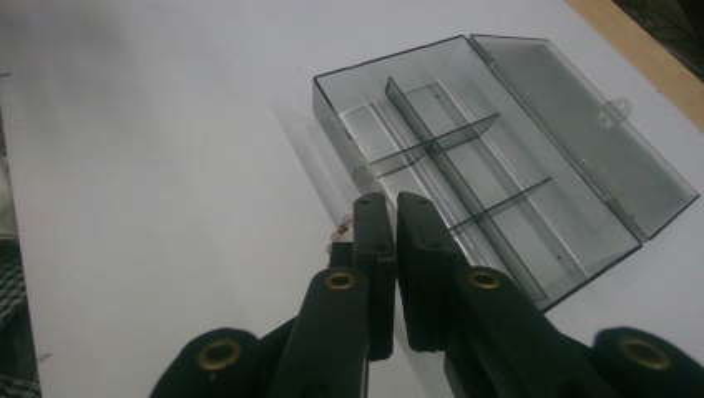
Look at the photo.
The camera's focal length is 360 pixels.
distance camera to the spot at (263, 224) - 8.9 in
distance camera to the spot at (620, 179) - 11.0 in
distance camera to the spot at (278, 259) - 8.5 in
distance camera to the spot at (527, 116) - 9.5 in
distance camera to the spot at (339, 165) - 10.0 in
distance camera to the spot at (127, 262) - 8.0 in
